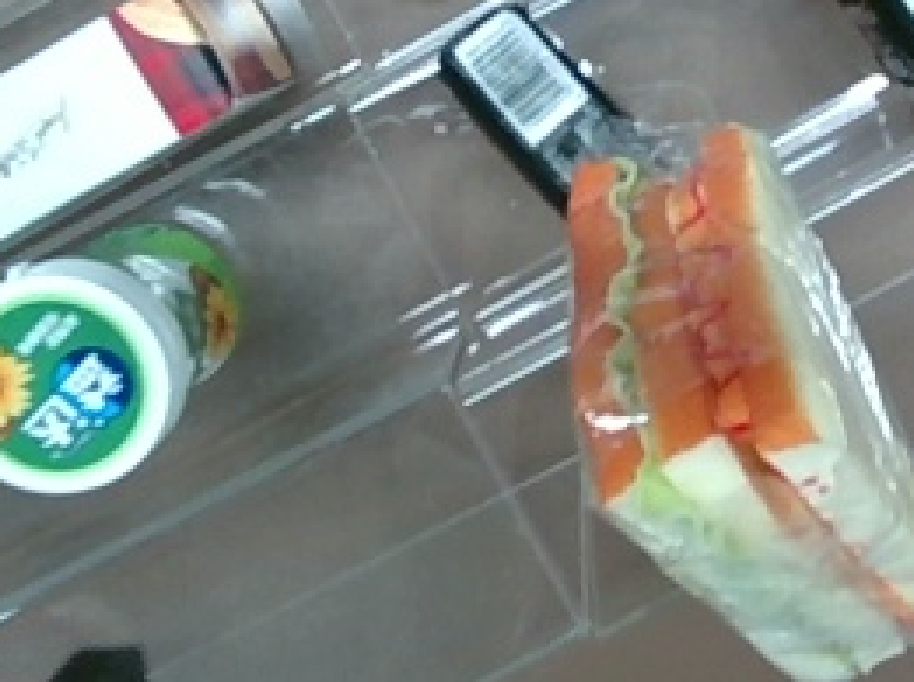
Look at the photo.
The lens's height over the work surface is 49 centimeters.
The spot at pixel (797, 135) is 0 centimeters above the work surface.
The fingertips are 34 centimeters off the work surface.
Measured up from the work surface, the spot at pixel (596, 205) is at 17 centimeters.
